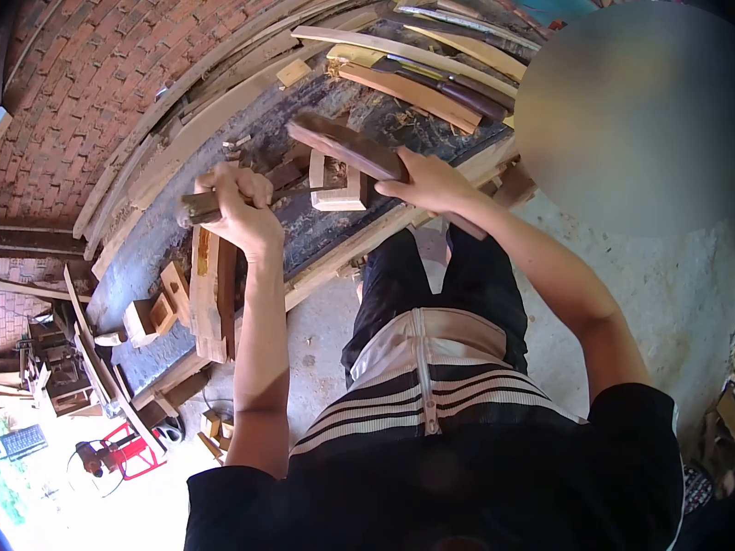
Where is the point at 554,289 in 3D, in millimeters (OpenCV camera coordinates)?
(210, 15, 266)

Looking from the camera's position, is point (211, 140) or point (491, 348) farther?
point (211, 140)

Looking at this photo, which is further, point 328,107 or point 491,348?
point 328,107

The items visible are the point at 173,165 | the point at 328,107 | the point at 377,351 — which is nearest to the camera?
the point at 377,351

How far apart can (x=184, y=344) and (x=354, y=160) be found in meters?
0.56

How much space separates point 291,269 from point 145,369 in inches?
22.53

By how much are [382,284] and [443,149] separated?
0.30 m

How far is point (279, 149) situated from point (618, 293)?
5.299 ft

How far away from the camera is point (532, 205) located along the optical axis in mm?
1013

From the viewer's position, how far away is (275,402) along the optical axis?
325 millimetres

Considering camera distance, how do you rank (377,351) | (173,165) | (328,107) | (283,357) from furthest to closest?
(173,165)
(328,107)
(377,351)
(283,357)

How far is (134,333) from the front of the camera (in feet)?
1.70

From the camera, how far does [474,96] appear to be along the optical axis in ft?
1.33

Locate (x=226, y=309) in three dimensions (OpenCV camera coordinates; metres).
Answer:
(-0.267, 0.065, 0.486)

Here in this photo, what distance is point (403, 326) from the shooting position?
0.41m

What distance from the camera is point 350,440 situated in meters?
0.19

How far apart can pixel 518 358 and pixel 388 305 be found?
26.0cm

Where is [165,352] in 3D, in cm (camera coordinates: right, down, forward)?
(-51.9, 20.0, 57.2)

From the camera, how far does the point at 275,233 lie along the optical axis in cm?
29.3

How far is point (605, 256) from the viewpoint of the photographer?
1006 mm

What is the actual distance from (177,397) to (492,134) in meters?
1.54

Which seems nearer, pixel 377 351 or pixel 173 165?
pixel 377 351

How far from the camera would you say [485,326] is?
1.287 ft
